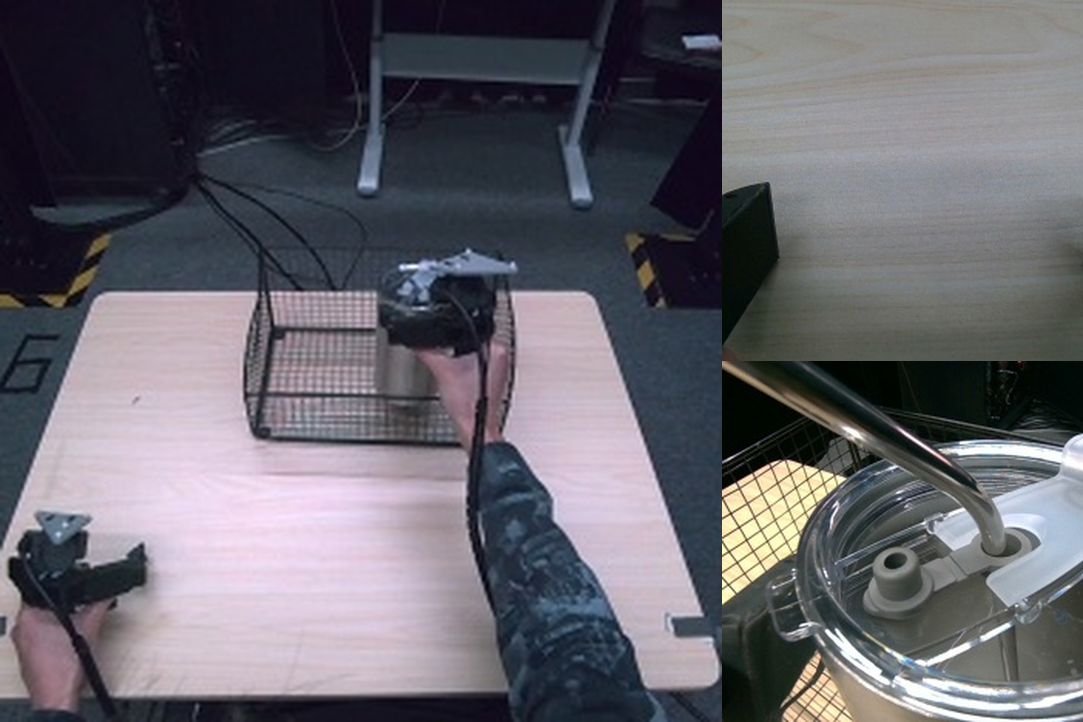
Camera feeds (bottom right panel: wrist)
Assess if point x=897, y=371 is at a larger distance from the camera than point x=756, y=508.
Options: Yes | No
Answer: Yes
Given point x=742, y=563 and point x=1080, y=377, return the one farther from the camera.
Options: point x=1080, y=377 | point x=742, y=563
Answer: point x=1080, y=377
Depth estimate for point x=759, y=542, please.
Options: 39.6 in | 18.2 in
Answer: 18.2 in
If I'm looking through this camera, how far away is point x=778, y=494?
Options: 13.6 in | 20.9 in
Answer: 20.9 in
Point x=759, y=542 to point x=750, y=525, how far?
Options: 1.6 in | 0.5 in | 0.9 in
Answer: 1.6 in
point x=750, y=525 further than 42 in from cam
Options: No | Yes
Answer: No
